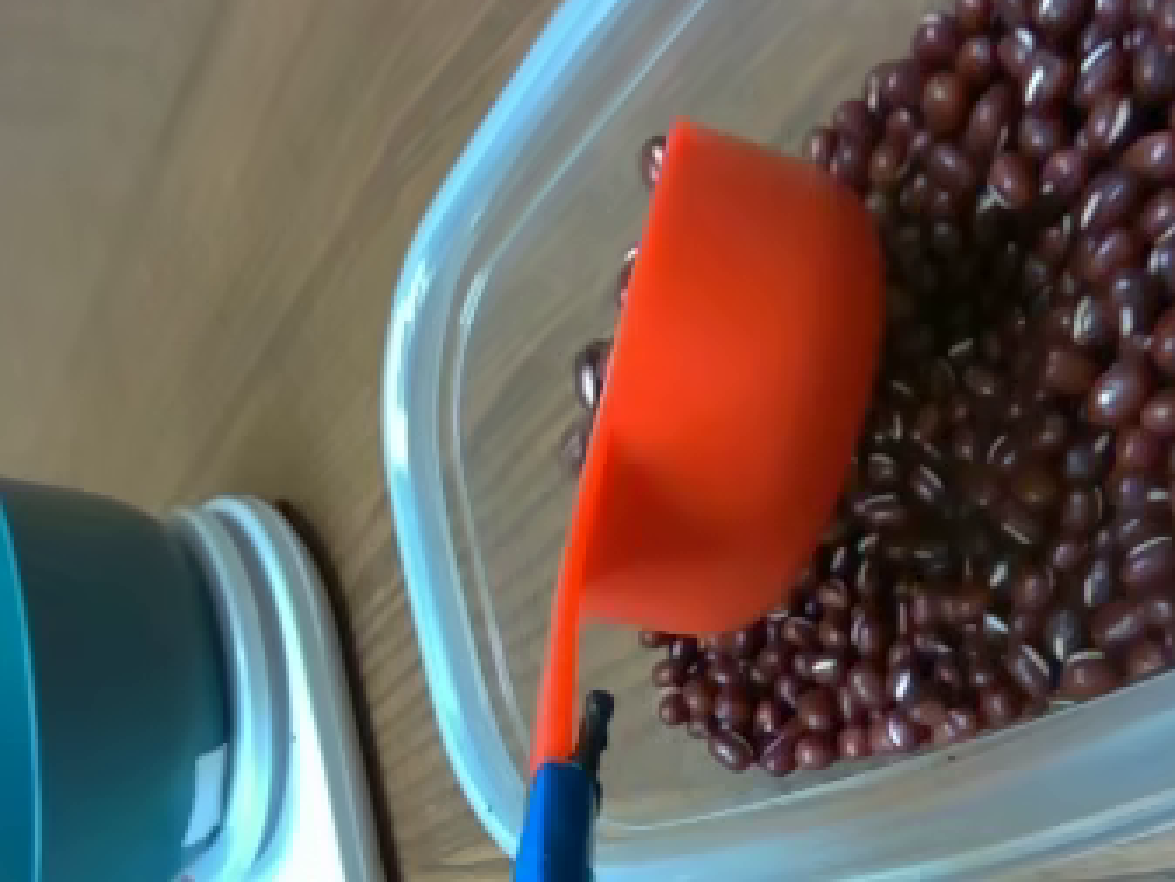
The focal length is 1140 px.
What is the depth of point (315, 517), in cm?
41.7
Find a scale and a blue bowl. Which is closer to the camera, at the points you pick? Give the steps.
Scale: pixel (287, 876), depth ~ 39.1 cm
Blue bowl: pixel (85, 653), depth ~ 33.9 cm
Compare the depths: 33.9 < 39.1
Closer to the camera: blue bowl
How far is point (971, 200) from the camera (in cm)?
15.3
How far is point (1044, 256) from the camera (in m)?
0.146
